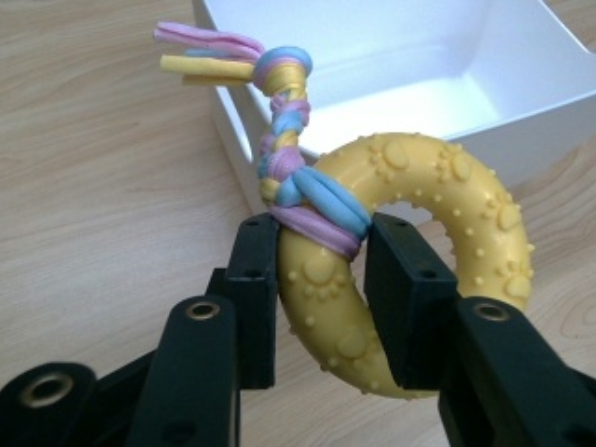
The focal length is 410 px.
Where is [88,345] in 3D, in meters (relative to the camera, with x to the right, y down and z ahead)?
(-0.134, 0.078, 0.253)

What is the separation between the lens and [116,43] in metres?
0.352

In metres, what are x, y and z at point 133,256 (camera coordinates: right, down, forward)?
(-0.116, 0.023, 0.279)

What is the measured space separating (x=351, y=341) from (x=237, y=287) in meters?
0.034

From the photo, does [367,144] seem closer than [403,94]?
Yes

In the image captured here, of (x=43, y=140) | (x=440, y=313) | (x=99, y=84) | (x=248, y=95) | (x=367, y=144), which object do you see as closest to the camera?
(x=440, y=313)

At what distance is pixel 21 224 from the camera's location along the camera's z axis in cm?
27.8

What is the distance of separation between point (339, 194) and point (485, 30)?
33.4cm

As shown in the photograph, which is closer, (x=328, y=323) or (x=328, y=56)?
(x=328, y=323)

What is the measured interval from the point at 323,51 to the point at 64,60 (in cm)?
22.2

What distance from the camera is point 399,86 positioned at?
14.26 inches

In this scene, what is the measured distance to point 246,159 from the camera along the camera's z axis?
0.225 meters

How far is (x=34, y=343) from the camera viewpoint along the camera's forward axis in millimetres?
249

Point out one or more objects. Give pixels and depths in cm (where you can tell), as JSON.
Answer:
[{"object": "white bin", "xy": [541, 131], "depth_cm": 20.6}, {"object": "yellow rubber ring toy", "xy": [429, 231]}]

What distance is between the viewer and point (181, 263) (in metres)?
0.282

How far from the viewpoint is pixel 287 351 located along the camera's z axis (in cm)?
26.7

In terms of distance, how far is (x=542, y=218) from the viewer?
33.1cm

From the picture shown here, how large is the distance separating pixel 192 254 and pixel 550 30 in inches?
12.04
